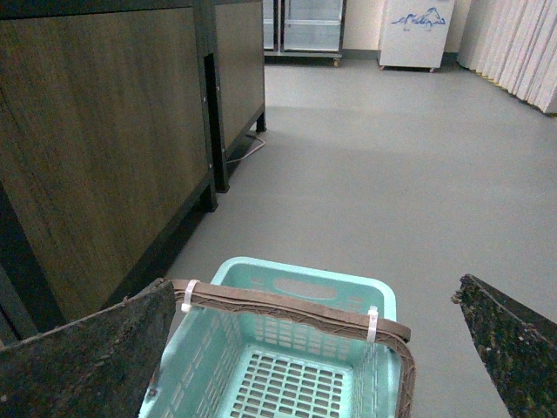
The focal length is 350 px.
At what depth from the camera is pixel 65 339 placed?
6.5 centimetres

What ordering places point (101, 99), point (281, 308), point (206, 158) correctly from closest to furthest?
1. point (281, 308)
2. point (101, 99)
3. point (206, 158)

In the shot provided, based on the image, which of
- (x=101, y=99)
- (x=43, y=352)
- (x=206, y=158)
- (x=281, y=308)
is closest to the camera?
(x=43, y=352)

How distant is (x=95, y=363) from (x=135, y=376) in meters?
0.014

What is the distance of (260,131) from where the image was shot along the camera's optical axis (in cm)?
170.2

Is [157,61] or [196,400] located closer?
[196,400]

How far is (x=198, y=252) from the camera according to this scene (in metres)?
0.909

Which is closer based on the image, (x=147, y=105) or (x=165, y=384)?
(x=165, y=384)

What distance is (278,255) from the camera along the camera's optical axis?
90.0 cm

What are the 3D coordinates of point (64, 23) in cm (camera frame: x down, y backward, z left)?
(-25.5, -45.9, 28.5)

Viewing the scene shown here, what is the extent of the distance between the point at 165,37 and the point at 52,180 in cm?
43.5

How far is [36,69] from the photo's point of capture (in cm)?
42.1

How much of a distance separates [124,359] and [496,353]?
0.087 m

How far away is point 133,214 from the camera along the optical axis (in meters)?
0.662

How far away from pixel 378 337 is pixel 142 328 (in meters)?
0.300

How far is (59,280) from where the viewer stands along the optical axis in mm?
485

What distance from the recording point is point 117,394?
7.2 centimetres

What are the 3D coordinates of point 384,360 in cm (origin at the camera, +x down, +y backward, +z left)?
(18.1, -42.7, -13.1)

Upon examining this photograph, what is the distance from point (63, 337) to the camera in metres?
0.065

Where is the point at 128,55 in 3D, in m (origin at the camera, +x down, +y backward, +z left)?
(-0.277, -0.603, 0.262)

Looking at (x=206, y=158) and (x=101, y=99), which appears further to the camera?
(x=206, y=158)

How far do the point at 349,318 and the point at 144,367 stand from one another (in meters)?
0.287

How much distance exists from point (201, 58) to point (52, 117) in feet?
1.893
